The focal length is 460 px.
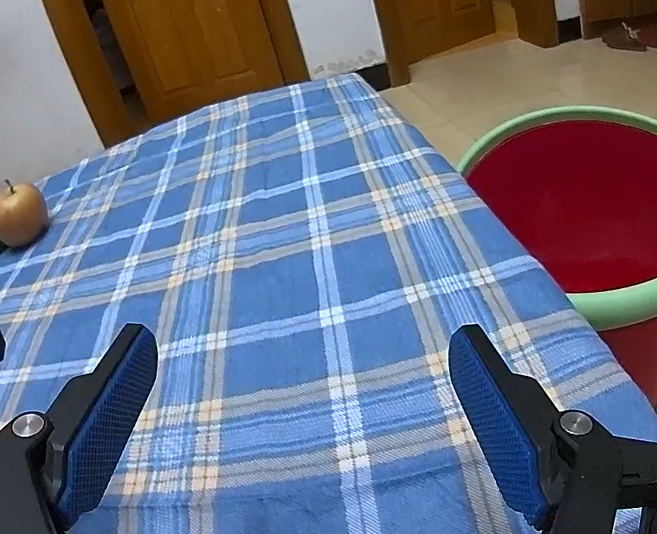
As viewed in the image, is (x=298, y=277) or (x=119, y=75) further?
(x=119, y=75)

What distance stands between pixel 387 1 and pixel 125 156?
1664 mm

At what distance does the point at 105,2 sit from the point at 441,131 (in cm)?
176.1

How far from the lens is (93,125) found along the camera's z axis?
178.5 cm

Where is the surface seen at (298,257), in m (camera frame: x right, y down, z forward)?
(-0.019, -0.006, 0.297)

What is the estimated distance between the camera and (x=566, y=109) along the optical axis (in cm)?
36.9

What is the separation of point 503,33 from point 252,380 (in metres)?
2.693

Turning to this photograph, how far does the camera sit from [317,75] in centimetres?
188.5

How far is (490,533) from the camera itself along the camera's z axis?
143mm

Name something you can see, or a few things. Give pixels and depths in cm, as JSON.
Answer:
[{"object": "big red bin", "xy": [607, 213], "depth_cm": 40.6}]

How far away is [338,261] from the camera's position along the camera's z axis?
0.934 feet

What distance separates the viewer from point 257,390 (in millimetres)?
223

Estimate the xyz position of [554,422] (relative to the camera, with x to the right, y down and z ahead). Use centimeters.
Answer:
(4.3, 3.1, 7.7)

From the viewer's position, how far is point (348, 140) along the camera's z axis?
40.9cm

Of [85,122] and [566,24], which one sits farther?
[566,24]

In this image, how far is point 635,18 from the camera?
191.8cm

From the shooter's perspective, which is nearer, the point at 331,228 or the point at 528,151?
the point at 331,228

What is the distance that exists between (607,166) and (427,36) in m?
2.090
